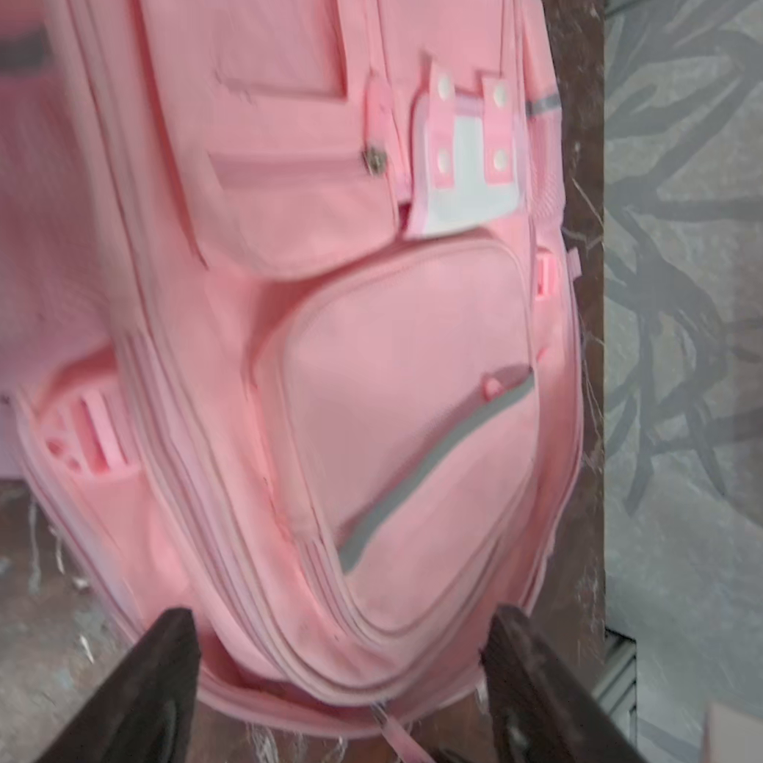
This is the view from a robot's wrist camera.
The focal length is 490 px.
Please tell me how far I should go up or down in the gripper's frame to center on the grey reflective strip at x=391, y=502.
0.065 metres down
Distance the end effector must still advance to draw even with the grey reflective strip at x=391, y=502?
~0.103 metres
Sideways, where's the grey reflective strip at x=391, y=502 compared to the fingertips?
0.022 metres right
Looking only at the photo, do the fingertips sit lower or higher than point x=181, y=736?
higher
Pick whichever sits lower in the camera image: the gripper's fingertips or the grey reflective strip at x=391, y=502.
the gripper's fingertips
